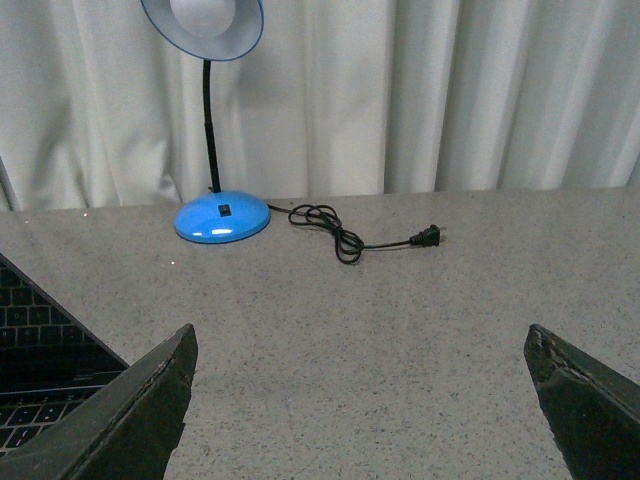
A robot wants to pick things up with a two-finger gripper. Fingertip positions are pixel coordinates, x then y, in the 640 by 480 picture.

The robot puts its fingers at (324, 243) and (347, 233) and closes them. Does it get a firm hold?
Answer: Yes

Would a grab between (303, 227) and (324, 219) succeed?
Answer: No

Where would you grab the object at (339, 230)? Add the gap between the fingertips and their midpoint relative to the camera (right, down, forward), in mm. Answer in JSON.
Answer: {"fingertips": [[315, 237], [362, 237]], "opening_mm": 65, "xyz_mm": [26, -10, 546]}

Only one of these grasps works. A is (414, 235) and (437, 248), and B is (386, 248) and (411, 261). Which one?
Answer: A

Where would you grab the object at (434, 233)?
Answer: [[404, 234], [452, 248]]

